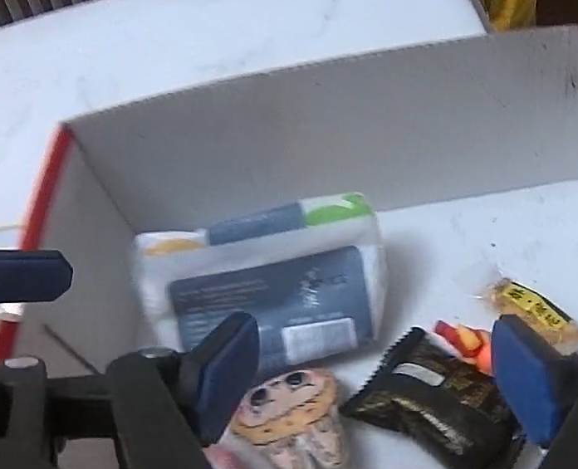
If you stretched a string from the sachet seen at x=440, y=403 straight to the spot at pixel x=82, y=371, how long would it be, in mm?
about 161 mm
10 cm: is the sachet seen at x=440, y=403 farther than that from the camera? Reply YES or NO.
YES
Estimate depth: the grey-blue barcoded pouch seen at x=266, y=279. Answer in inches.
about 11.0 in
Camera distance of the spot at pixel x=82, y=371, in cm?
about 27.5 cm
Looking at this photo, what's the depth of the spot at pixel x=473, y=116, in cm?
about 28.5 cm
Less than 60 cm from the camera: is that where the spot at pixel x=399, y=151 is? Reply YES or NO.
YES
